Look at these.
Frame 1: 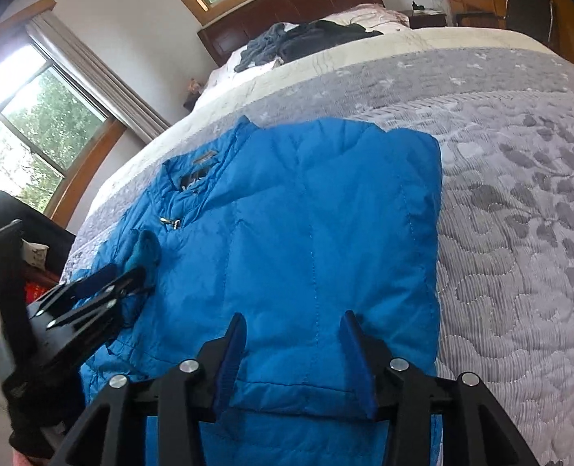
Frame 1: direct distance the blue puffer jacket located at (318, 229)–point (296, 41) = 0.58 m.
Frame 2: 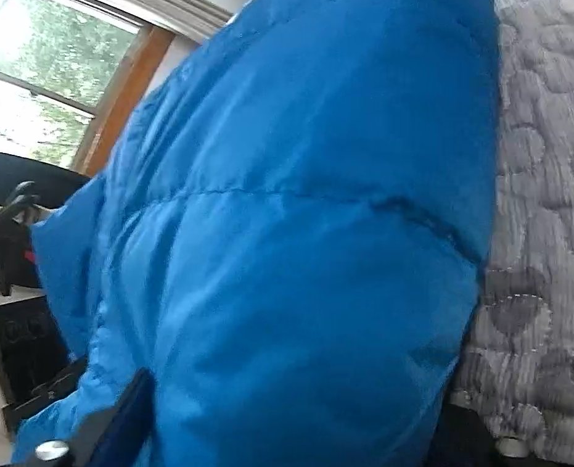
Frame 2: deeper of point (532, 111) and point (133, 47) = Point (133, 47).
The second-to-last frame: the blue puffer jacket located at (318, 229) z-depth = 0.15 m.
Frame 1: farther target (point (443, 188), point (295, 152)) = Point (295, 152).
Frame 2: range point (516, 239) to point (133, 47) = 2.39 m.
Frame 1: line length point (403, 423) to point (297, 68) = 0.51 m.
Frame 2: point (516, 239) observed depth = 0.11 m.
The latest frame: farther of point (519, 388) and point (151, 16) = Point (151, 16).
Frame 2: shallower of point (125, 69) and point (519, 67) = Point (519, 67).
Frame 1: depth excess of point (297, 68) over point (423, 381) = 0.35 m.
